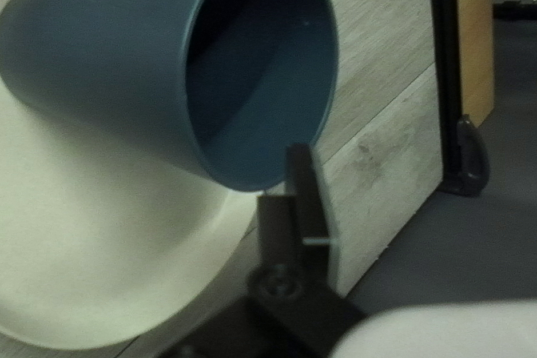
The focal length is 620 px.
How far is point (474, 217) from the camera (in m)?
0.702
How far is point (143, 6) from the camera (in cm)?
21.4
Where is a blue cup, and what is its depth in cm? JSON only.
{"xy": [175, 48], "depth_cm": 19.5}
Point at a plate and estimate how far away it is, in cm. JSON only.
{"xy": [79, 237], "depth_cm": 35.6}
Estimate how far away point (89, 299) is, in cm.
36.7
